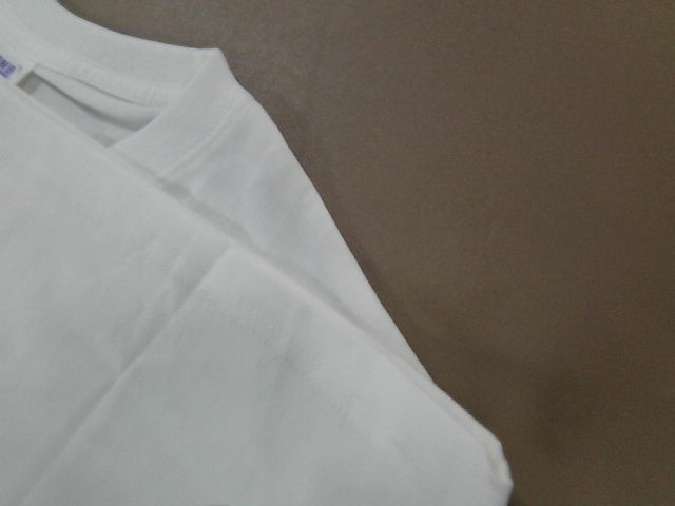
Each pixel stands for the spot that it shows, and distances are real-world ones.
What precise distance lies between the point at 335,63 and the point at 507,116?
0.07m

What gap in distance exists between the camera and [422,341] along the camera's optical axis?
0.563 feet

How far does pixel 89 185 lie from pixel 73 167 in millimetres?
11

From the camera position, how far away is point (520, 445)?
0.16 meters

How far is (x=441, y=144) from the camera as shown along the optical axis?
185mm

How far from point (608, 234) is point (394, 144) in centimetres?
8.3

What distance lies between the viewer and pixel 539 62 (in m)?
0.19

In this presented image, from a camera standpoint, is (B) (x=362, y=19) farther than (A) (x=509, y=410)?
Yes

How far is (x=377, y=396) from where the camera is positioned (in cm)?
16.5

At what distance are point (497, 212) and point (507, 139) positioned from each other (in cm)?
2.9

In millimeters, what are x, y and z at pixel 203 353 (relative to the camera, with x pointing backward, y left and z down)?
(-177, 49, 37)

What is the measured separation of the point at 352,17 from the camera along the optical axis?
0.20m

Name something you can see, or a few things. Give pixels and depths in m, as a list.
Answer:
- collar [179, 116]: 0.198 m

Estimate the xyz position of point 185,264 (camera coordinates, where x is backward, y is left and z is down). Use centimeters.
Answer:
(-18.5, 5.8, 0.5)

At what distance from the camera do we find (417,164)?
0.604 ft

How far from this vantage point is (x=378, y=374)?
0.17 meters
